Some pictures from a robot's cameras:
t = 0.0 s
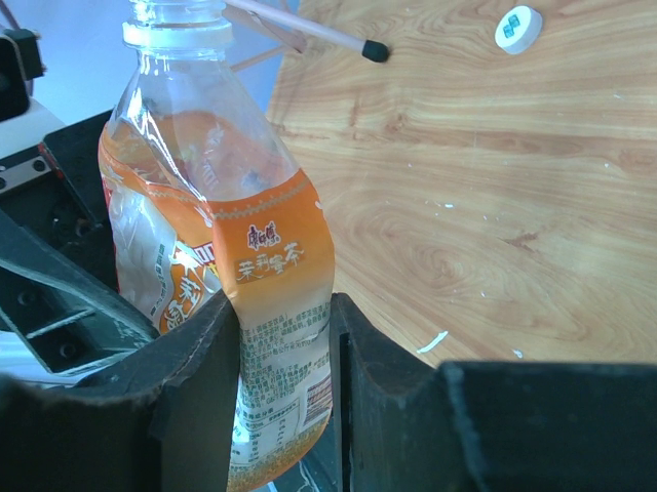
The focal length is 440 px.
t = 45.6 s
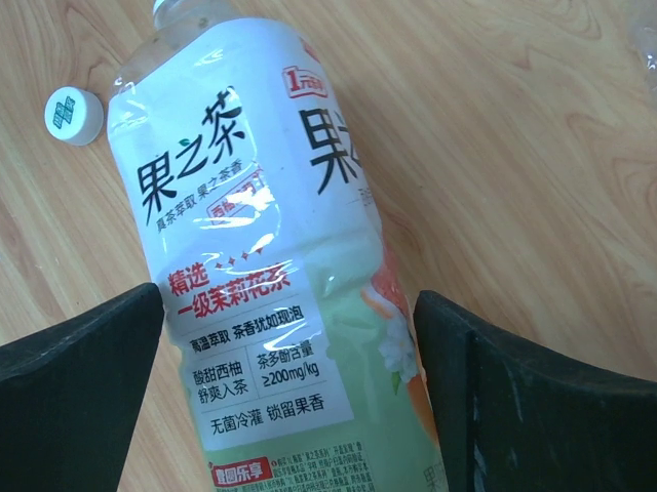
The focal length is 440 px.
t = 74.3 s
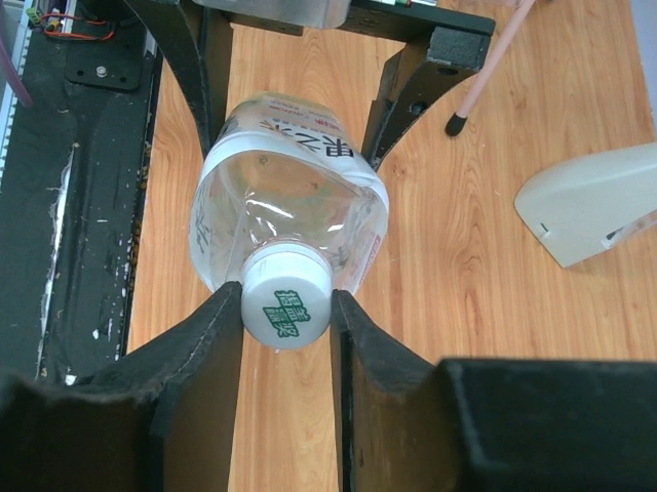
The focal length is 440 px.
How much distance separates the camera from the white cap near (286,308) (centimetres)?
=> 14.0 centimeters
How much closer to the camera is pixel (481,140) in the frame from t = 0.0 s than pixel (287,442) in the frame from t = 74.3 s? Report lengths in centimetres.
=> 7.3 centimeters
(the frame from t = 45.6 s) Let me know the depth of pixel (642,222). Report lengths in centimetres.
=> 17.6 centimeters
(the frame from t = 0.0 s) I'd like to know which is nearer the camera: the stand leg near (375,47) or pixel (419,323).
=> Pixel (419,323)
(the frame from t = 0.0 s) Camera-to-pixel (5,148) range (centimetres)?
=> 20.8 centimeters
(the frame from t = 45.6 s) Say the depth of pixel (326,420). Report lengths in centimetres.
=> 12.2 centimeters
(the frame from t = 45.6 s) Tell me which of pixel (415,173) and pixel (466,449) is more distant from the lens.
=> Pixel (415,173)
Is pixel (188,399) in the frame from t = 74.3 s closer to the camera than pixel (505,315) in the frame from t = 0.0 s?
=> Yes
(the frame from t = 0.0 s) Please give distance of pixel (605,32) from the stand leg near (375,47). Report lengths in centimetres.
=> 24.1 centimeters
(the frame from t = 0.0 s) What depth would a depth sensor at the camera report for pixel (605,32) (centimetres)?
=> 27.1 centimeters
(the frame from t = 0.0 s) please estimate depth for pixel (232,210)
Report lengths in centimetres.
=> 12.0 centimeters
